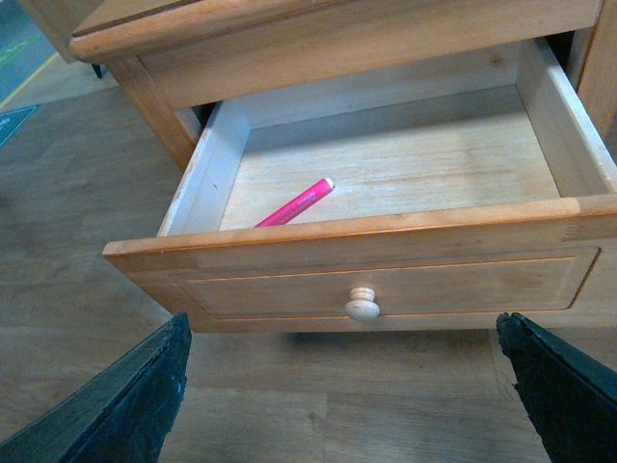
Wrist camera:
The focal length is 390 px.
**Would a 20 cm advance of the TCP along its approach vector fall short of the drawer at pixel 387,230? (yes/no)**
no

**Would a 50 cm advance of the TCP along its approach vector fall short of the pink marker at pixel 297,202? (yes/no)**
no

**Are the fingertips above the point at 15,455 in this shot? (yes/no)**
yes

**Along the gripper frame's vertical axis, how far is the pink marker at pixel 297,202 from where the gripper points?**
down: 9.9 cm

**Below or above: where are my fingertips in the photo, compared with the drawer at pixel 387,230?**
below

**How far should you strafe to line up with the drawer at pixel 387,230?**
right: 3.6 cm

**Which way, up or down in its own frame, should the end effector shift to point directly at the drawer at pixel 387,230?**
down

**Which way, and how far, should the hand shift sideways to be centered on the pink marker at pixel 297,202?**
left: 2.1 cm

